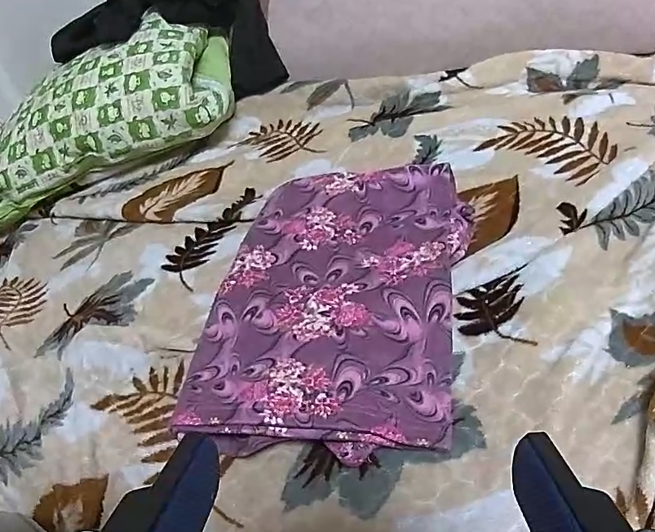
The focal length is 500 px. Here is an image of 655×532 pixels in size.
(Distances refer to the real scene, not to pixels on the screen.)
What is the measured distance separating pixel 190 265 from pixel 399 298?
28.2 cm

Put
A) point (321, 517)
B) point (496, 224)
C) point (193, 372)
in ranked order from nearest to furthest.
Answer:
1. point (321, 517)
2. point (193, 372)
3. point (496, 224)

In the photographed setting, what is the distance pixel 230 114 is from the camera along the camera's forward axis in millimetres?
796

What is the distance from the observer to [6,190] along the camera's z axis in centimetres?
72.1

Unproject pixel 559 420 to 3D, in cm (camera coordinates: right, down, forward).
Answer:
(16.2, 10.6, 31.3)

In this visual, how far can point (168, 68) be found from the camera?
0.695 metres

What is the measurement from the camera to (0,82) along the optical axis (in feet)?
3.690

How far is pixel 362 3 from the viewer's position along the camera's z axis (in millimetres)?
711

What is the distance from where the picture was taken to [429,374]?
349 millimetres

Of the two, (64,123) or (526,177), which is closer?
(526,177)

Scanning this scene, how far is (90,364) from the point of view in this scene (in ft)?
1.490

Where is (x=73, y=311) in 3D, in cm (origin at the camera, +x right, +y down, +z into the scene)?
(-31.7, 5.0, 56.9)

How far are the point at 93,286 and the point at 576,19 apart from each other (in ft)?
2.528

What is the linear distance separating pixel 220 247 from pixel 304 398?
0.278 m

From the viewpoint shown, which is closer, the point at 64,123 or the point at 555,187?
the point at 555,187

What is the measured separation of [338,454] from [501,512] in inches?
4.66

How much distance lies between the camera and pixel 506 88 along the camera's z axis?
66.7cm

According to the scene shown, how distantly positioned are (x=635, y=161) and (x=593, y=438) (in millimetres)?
323

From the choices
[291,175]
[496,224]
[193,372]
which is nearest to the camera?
[193,372]

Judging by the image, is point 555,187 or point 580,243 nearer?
point 580,243

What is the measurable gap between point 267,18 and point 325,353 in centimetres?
62.8

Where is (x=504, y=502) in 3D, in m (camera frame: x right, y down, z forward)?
(0.115, 0.153, 0.287)

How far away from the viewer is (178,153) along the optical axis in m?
0.775
